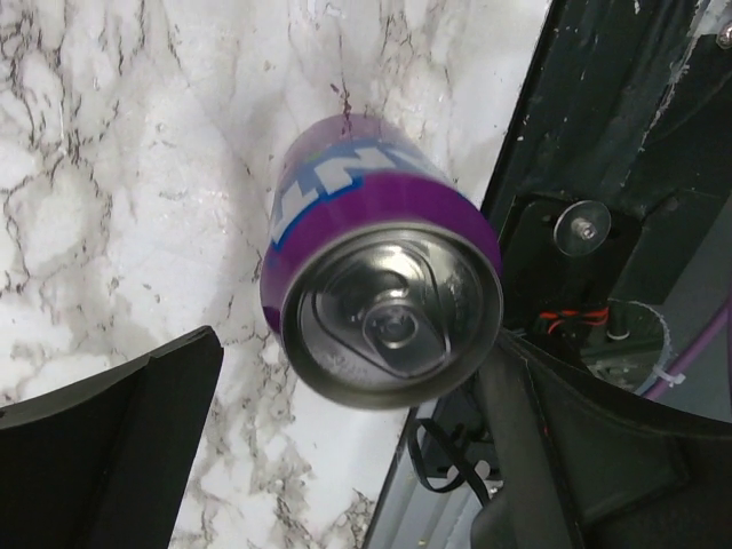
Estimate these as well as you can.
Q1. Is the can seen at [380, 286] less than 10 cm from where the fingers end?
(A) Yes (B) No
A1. (A) Yes

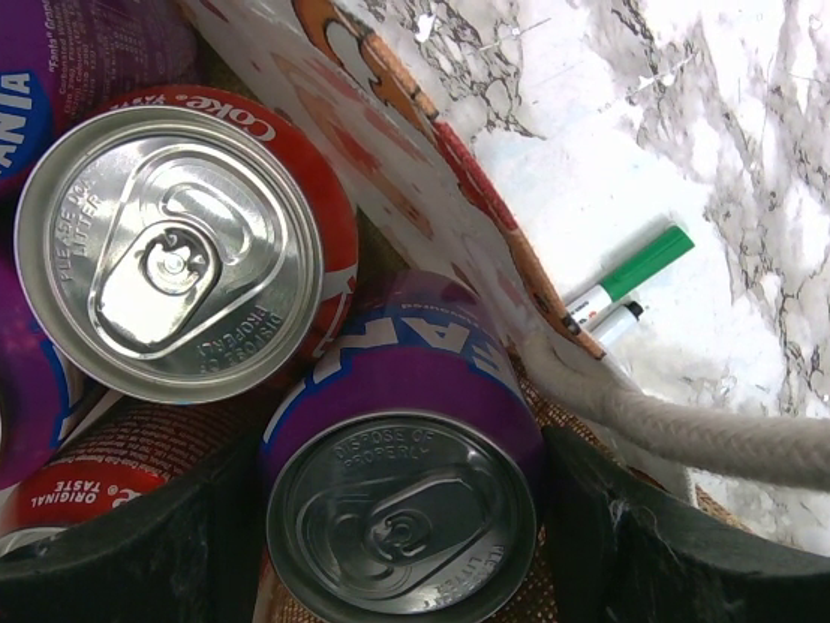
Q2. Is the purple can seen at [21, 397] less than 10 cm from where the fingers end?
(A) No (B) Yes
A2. (B) Yes

